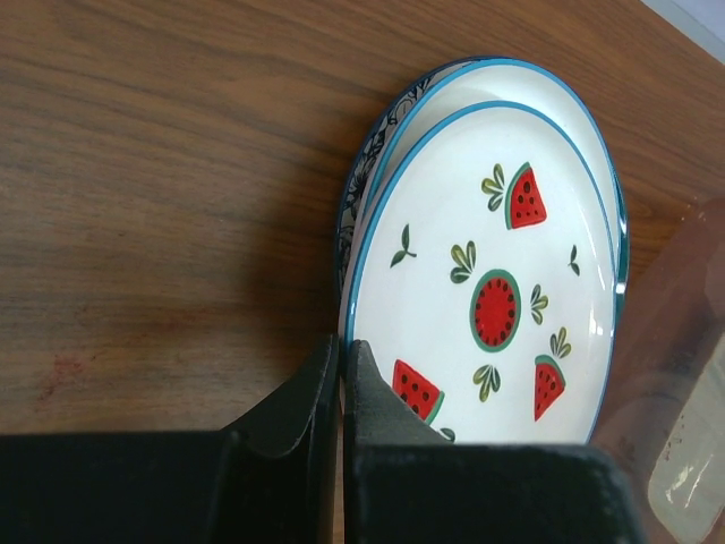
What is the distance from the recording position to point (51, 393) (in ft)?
0.568

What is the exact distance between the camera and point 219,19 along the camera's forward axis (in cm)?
19.0

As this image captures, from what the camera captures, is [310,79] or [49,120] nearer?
[49,120]

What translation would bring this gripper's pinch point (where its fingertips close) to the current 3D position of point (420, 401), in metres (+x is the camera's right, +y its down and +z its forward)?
(0.030, 0.031, 0.045)

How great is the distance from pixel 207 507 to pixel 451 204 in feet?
0.581

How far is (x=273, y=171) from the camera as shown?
207 millimetres

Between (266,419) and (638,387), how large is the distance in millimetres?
384

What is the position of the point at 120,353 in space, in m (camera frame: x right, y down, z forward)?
(-0.105, 0.032, 0.184)

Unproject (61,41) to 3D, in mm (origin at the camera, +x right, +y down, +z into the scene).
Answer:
(-116, -88, 165)

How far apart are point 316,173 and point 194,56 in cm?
7.2

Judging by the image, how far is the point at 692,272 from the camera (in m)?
0.392

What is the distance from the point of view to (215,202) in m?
0.197

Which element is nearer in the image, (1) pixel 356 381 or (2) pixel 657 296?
(1) pixel 356 381

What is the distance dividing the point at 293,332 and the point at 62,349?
0.316ft

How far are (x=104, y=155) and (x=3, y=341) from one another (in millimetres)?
80

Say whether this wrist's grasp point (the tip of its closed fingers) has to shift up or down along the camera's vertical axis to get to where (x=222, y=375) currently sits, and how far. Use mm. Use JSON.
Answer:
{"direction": "down", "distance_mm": 22}

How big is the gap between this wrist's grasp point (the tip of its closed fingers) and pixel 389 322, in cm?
3.5

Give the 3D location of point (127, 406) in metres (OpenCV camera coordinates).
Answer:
(-0.103, 0.056, 0.187)

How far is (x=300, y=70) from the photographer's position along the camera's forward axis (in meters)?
0.209

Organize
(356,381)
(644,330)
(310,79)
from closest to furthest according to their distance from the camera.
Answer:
(356,381) → (310,79) → (644,330)

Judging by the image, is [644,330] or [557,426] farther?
[644,330]

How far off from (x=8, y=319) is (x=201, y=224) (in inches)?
3.10

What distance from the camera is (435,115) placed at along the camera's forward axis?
18.6cm

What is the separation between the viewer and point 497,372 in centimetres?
22.4

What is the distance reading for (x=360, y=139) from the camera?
0.228 m

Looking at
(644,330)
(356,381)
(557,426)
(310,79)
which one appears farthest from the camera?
(644,330)

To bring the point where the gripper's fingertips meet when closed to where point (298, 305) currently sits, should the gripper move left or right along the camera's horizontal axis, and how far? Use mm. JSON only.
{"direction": "left", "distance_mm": 27}
